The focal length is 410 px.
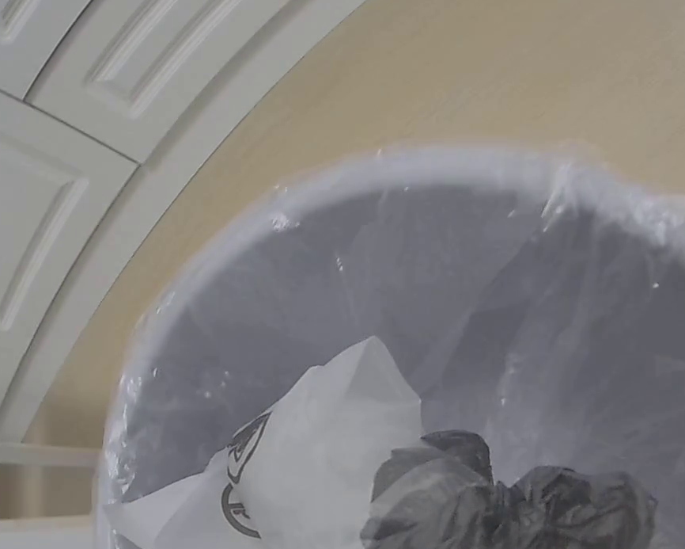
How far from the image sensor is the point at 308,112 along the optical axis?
53.7 cm

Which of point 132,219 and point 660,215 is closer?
point 660,215

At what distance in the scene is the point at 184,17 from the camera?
46.5 centimetres

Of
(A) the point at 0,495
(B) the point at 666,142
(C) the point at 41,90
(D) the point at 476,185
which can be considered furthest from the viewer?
(A) the point at 0,495

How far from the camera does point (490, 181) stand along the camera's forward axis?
0.304 ft

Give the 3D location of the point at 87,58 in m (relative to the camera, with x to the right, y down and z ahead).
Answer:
(-0.297, -0.268, 0.432)

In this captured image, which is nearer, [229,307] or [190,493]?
[190,493]

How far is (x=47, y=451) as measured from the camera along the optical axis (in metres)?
0.466

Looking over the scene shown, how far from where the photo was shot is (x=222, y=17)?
489mm

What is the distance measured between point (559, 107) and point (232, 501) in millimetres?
410

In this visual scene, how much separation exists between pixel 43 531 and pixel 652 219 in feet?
0.960

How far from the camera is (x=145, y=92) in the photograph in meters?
0.502

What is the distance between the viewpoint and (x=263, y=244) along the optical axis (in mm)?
127

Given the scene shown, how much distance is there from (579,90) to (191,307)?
1.292 feet

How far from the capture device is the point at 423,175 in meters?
0.102

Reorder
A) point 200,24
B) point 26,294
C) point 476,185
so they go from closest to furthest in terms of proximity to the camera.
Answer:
point 476,185, point 200,24, point 26,294

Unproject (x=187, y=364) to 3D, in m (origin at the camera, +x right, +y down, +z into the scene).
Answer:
(-0.056, 0.030, 0.141)

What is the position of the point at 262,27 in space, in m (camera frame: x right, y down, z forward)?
(-0.108, -0.336, 0.532)

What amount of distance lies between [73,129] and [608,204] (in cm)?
59.1

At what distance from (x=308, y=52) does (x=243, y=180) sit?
21.7 cm

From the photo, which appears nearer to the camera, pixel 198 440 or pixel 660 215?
pixel 660 215

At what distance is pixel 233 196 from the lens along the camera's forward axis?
0.560m

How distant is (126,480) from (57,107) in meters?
0.502
